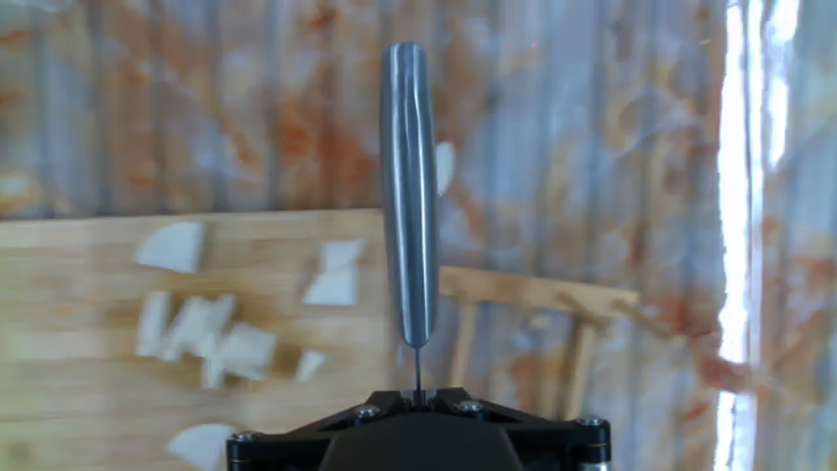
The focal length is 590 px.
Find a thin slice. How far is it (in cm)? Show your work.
Location: (170, 249)
Edge pixels: (137, 247), (202, 247)
Span in pixels = 202 - 137 = 65 px
Actual span: about 4.3 cm
Distance from the camera = focal length * actual span / span in pixels = 590 * 4.3 / 65 = 39.0 cm
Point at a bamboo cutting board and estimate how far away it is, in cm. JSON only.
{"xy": [97, 403], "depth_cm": 42.8}
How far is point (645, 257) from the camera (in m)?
0.465
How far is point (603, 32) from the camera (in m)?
0.441
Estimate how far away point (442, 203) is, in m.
0.447
